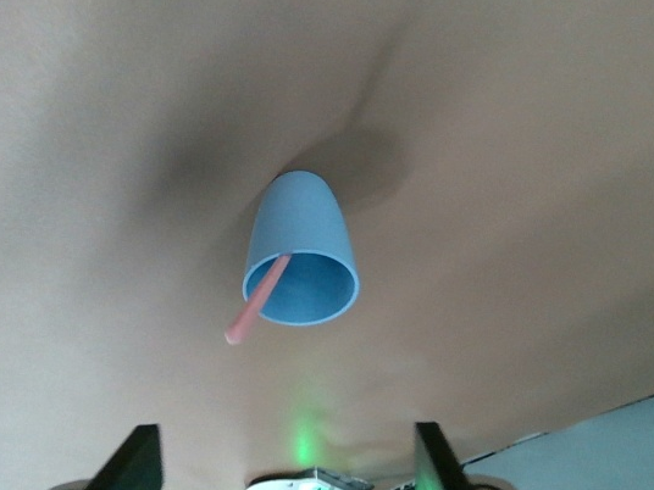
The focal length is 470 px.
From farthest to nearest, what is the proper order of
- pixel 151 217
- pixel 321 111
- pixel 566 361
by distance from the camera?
pixel 566 361 → pixel 151 217 → pixel 321 111

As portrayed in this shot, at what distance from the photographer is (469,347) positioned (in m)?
0.566

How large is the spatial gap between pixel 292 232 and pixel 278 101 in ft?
0.313

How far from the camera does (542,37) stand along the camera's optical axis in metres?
0.311

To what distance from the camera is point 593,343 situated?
572 millimetres

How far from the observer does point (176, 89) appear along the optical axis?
1.049ft

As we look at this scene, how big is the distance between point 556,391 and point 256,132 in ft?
1.855

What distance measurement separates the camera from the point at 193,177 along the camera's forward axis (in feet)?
1.215

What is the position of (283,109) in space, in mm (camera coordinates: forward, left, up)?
(336, 31, 96)

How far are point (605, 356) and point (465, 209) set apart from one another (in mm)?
347

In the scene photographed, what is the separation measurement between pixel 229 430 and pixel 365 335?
0.296 m

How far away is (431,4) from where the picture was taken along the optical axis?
29.3cm

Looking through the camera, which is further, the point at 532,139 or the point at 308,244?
the point at 532,139

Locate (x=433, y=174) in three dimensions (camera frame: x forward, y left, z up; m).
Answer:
(0.383, -0.086, 0.056)

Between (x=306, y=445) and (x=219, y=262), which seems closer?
(x=219, y=262)

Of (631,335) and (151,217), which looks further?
(631,335)

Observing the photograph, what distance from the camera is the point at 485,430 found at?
0.738m

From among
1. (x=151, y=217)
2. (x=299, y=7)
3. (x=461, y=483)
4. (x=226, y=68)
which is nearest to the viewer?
(x=461, y=483)

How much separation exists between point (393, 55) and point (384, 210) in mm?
133

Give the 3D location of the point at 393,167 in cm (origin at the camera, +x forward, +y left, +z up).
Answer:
(37.6, -5.2, 6.1)

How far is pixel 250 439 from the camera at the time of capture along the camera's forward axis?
2.332 feet

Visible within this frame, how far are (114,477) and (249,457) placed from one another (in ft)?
2.333

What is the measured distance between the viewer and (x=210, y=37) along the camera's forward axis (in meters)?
0.298
